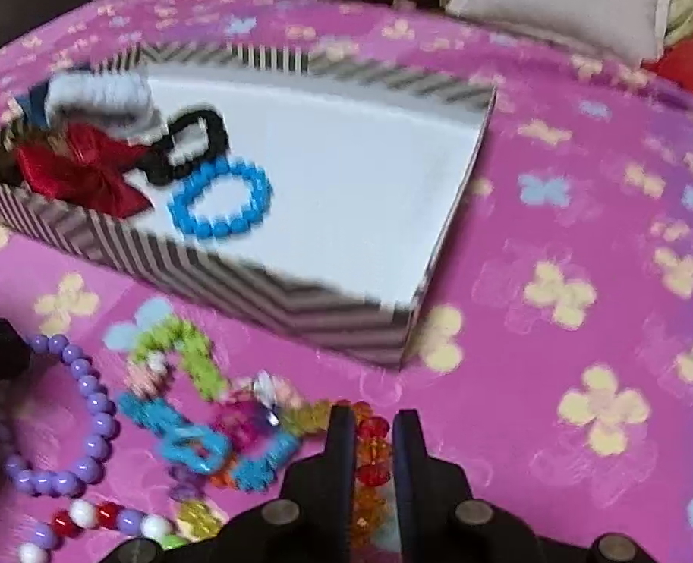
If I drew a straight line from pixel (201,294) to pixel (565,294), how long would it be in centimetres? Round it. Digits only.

17

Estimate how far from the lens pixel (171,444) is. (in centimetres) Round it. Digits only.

14

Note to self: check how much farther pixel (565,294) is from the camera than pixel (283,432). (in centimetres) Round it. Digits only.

6

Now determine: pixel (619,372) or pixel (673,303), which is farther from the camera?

pixel (673,303)

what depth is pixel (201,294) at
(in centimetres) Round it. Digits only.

19

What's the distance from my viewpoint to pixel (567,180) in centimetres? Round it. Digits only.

28

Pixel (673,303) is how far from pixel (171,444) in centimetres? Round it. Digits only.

25

